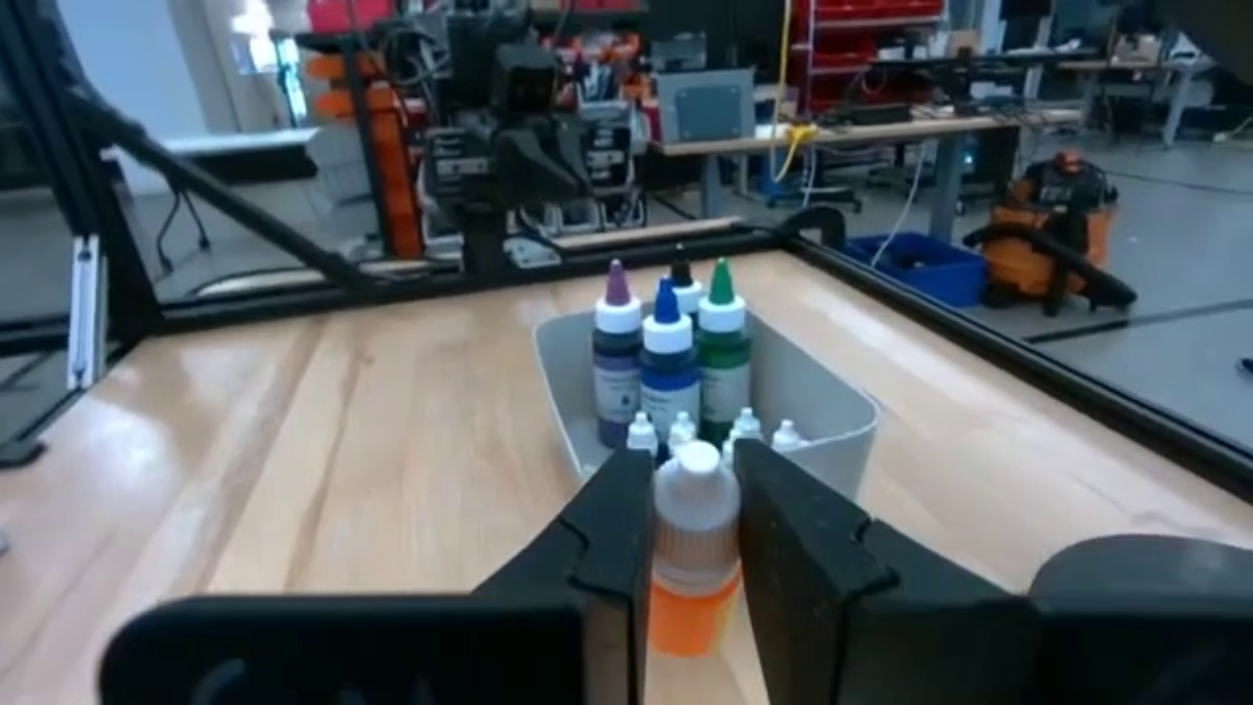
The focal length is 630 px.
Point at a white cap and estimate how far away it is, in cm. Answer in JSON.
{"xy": [694, 486], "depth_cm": 9.7}
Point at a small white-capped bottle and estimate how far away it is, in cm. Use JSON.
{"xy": [641, 433], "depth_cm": 35.3}
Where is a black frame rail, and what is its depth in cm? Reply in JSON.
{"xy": [67, 114], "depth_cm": 55.0}
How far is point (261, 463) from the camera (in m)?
0.425
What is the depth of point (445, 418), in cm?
46.6
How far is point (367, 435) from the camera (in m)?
0.449
